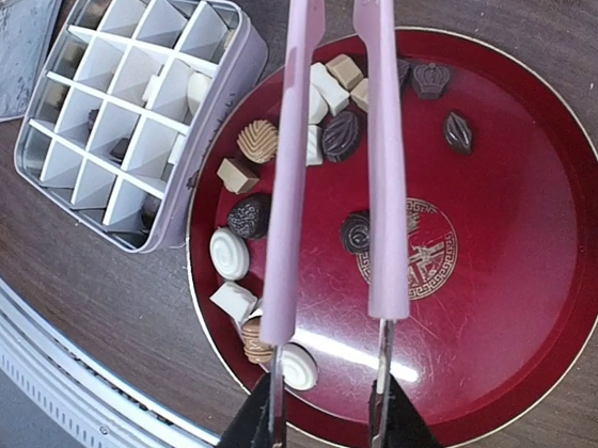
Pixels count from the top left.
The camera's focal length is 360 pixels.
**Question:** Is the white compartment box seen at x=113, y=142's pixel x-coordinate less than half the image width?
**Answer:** yes

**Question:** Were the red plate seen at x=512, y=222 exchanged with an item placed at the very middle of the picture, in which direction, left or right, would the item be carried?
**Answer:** right

